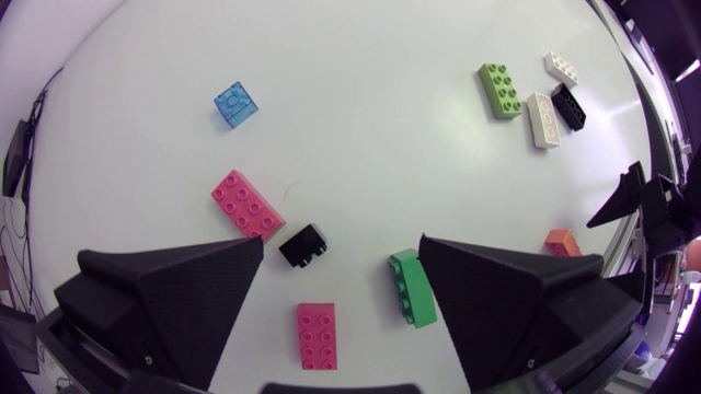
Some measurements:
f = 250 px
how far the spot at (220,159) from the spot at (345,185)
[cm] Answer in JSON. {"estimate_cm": 12.2}
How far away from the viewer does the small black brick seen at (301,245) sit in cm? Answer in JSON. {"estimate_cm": 17.7}
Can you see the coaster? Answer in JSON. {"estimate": false}
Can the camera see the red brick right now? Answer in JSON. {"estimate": true}
